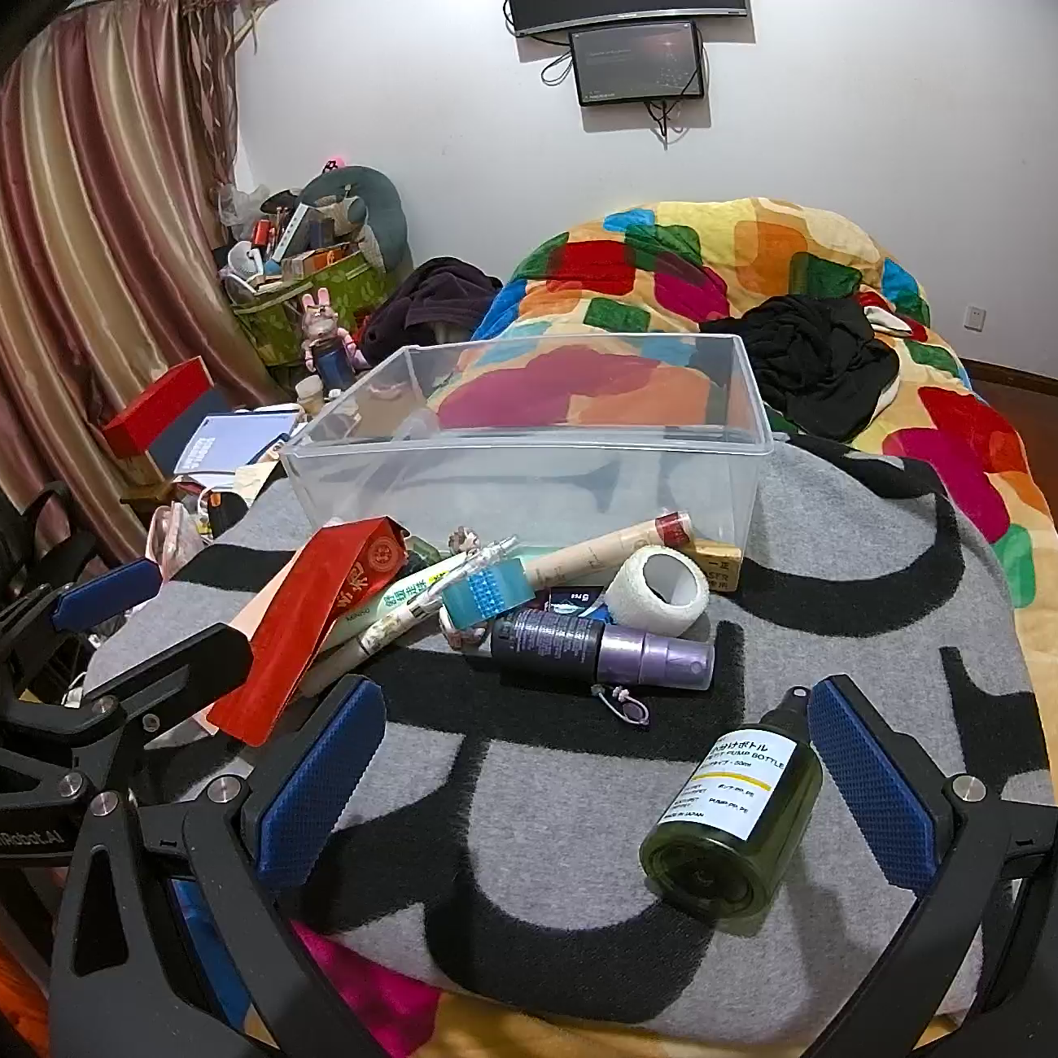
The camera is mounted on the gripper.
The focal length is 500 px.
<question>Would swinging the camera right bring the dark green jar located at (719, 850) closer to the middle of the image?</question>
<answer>yes</answer>
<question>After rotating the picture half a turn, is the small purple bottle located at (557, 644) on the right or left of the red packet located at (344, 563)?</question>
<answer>left</answer>
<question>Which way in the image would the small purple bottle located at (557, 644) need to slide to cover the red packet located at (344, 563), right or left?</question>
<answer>left</answer>
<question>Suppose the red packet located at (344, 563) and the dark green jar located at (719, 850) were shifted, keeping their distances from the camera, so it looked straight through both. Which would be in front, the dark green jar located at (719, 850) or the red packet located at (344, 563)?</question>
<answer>the dark green jar</answer>
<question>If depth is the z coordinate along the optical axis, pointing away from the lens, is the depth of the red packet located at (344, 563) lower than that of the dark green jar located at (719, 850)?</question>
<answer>no</answer>
